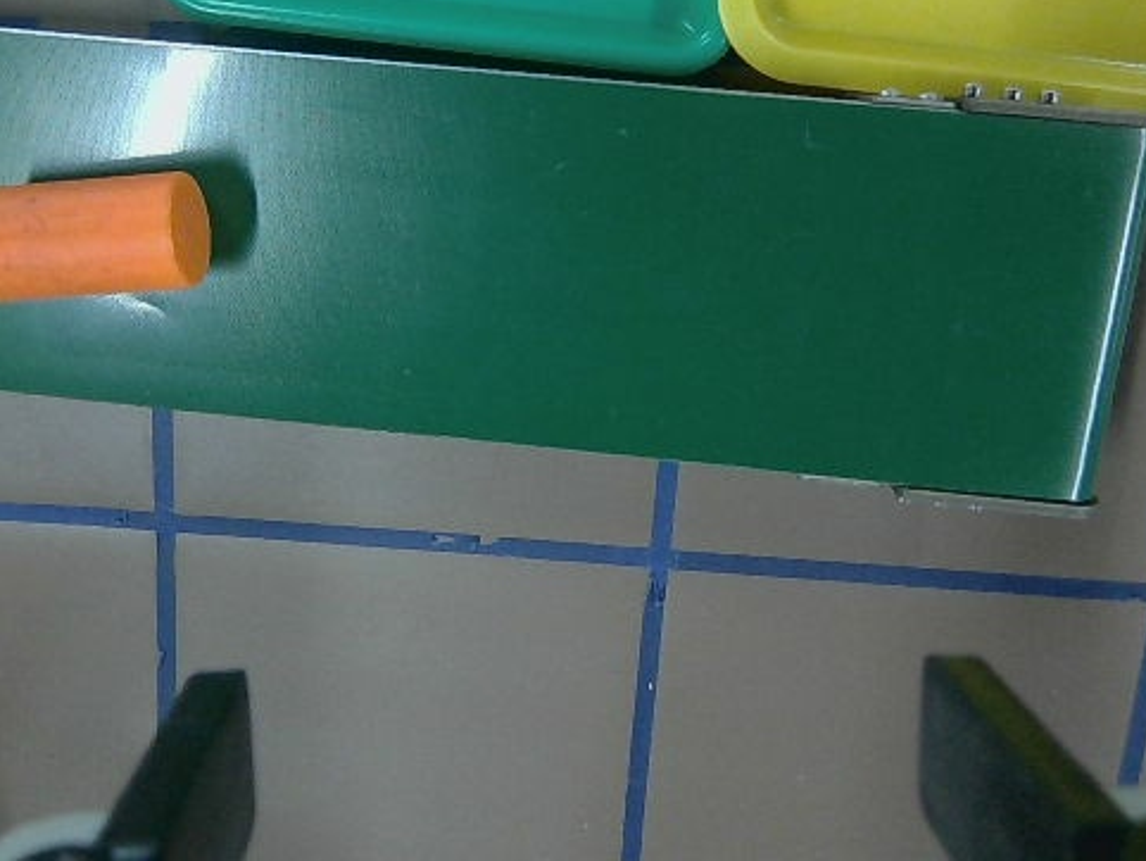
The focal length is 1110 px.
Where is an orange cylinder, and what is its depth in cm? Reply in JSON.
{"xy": [124, 231], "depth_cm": 42.0}
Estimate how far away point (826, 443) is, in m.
0.441
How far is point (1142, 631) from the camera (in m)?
0.525
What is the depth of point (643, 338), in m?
0.439
